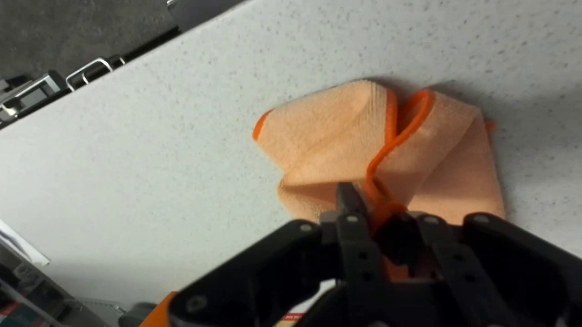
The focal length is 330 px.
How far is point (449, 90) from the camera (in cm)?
20.8
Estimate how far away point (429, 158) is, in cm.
17.7
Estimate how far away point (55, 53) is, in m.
1.681
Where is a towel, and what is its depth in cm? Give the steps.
Location: (337, 131)
Edge pixels: (261, 148), (491, 154)
Size in the image = sqrt((491 - 261)^2 + (154 - 148)^2) = 230 px
Real size: about 15.9 cm
Distance from the camera = focal length * real size / size in the image = 330 * 15.9 / 230 = 22.8 cm
